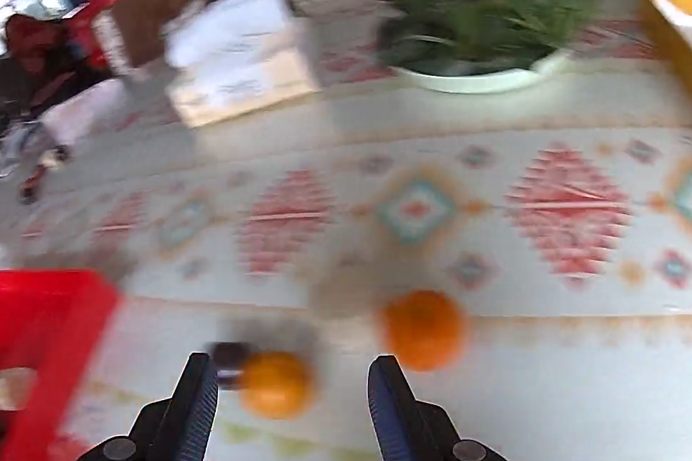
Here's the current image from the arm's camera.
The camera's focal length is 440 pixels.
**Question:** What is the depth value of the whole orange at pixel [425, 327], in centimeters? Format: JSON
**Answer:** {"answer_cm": 17.5}

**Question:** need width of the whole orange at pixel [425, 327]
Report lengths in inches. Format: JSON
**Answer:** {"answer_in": 1.4}

